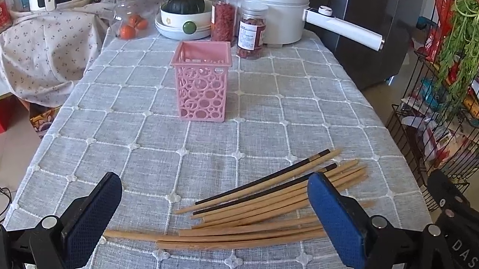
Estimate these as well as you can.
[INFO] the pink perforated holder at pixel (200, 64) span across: 6.9 cm.
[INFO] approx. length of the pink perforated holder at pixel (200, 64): 12.1 cm.
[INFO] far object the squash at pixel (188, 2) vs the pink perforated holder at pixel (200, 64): The squash.
